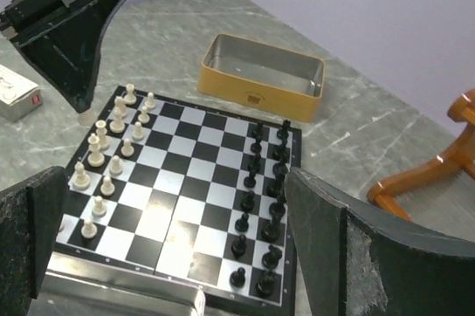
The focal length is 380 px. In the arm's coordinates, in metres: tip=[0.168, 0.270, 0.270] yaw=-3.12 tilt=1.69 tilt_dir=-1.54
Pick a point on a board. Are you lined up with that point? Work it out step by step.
Board: at (166, 234)
Spot straight below the gripper: below the image
Offset right in the image ≈ 0.008 m
Offset up in the image ≈ 0.126 m
Image right, in the arm's axes = (cos(yaw), sin(yaw)) = (cos(-3.12), sin(-3.12)) = (-1.000, -0.022)
Image up, in the arm's axes = (-sin(yaw), cos(yaw)) = (0.022, -1.000)
Move = offset right * image right + offset up * image up = 0.008 * (-1.000, -0.022) + 0.126 * (0.022, -1.000) = (-0.005, -0.126) m
Target = tip + move = (0.168, 0.270) + (-0.005, -0.126) = (0.163, 0.144) m
Distance to move = sqrt((-0.005)^2 + (-0.126)^2) = 0.126 m
Lined up (within 0.02 m)? 0.126 >= 0.02, so no
